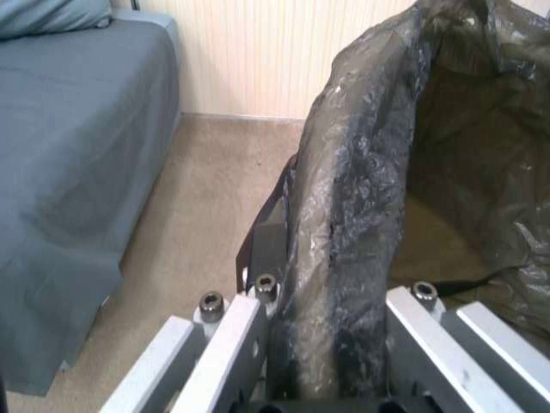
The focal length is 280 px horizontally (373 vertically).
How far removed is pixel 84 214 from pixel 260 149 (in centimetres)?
64.3

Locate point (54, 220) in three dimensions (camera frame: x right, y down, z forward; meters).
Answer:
(-0.318, 0.013, 0.401)

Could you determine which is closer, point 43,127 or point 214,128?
point 43,127

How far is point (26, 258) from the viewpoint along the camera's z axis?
35.8cm

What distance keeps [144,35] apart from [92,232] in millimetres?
481

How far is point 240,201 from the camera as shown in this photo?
85.2 cm

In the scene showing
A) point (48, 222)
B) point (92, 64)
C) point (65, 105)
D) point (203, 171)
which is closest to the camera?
point (48, 222)

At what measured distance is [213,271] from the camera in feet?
2.295

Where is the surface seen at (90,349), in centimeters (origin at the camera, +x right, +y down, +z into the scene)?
(-37.5, 21.4, 56.6)

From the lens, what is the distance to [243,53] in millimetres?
1004

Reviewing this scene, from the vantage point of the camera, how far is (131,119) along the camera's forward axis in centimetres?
60.2

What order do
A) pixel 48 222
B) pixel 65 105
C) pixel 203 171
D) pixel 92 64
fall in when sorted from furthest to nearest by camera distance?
pixel 203 171
pixel 92 64
pixel 65 105
pixel 48 222

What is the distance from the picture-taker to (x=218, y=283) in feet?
2.227

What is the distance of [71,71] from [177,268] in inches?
15.61

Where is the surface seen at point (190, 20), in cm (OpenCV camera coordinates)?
(-28.5, -47.7, 94.6)

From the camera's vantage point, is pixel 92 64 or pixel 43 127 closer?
pixel 43 127

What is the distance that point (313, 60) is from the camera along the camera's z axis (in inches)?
40.13

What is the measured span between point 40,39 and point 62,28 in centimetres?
5.7

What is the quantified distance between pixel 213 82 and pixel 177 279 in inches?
24.18

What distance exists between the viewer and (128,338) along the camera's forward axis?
58.5 cm

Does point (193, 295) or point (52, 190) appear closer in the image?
point (52, 190)

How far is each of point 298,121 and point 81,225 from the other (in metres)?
0.853

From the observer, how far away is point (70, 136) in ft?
1.500
